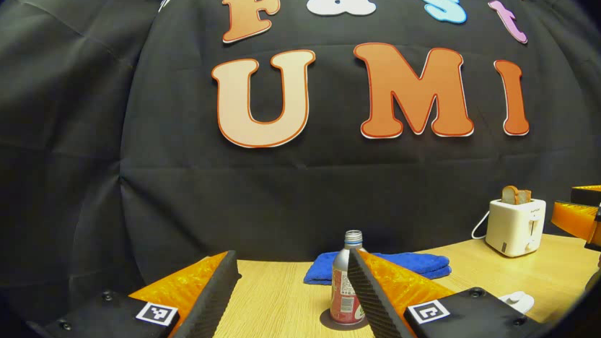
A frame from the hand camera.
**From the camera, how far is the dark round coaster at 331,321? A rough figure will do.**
Around 280 millimetres.

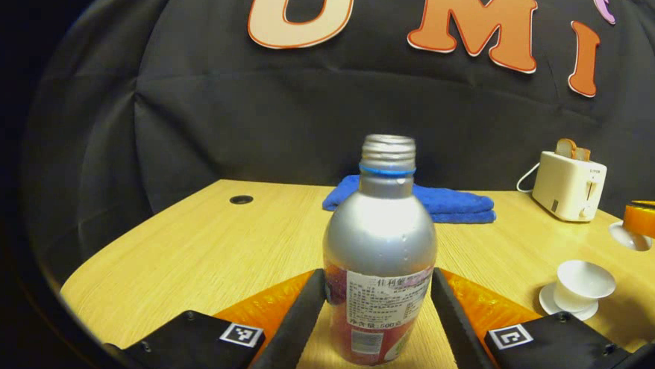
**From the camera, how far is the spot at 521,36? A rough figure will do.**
Around 302 millimetres.

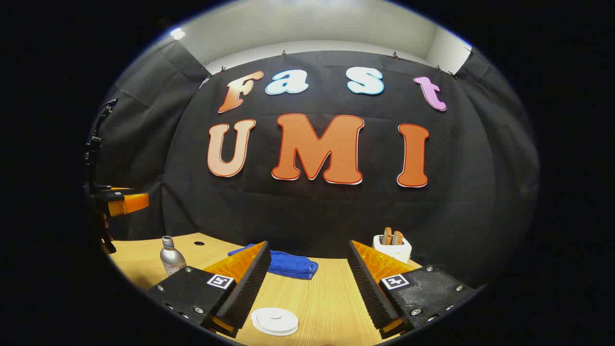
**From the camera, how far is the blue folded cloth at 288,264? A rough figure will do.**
Around 531 millimetres.

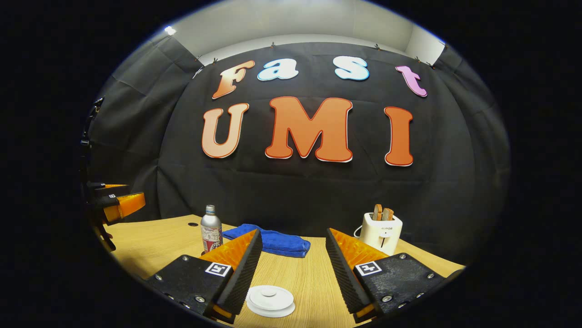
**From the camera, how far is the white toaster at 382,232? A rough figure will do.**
Around 353 millimetres.

